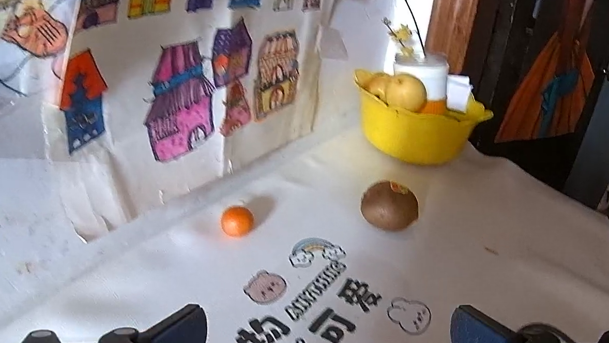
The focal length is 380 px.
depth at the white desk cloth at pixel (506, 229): 46.9 cm
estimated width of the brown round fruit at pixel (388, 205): 6.6 cm
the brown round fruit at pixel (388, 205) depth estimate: 40.9 cm
